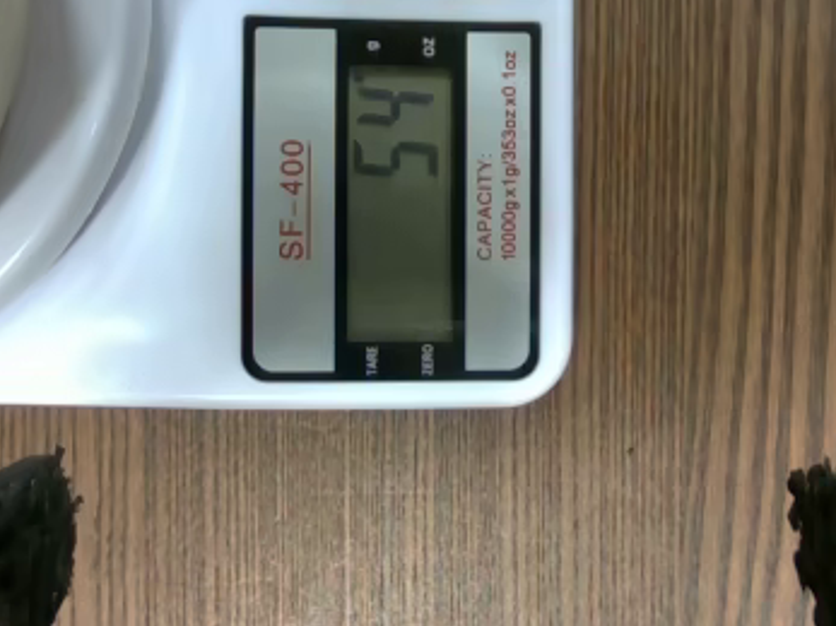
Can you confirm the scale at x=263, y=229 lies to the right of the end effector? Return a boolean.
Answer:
false
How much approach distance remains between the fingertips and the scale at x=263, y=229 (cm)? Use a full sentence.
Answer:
Projected onto the approach axis, the distance from the fingertips to the scale at x=263, y=229 comes to 6.0cm.
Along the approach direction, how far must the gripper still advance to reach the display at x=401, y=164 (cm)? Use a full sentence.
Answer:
Measured along the approach axis, the fingertips are short of the display at x=401, y=164 by 6.7cm.
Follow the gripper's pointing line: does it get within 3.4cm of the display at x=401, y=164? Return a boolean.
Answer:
true
